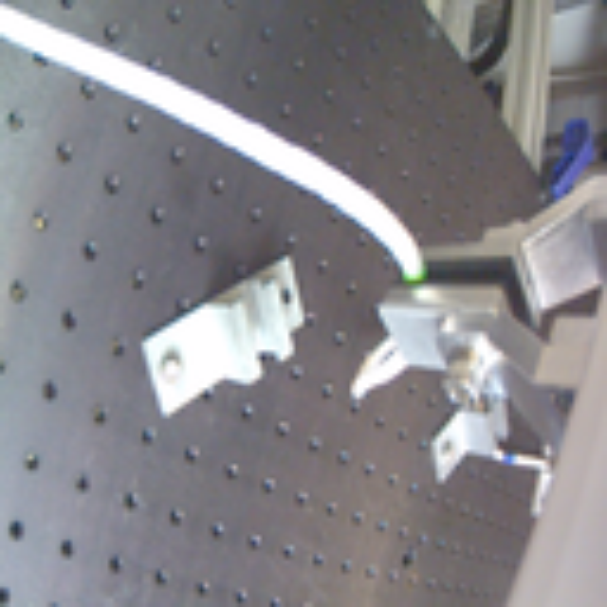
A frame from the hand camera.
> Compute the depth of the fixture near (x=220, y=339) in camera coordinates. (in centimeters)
About 23.5 centimeters.
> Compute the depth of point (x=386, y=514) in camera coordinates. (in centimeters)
About 31.6 centimeters.
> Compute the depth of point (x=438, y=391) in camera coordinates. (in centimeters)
About 34.9 centimeters.
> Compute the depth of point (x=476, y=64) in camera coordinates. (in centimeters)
About 102.5 centimeters.
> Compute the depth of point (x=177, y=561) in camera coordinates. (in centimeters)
About 22.6 centimeters.
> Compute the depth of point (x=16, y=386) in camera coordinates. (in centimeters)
About 18.3 centimeters.
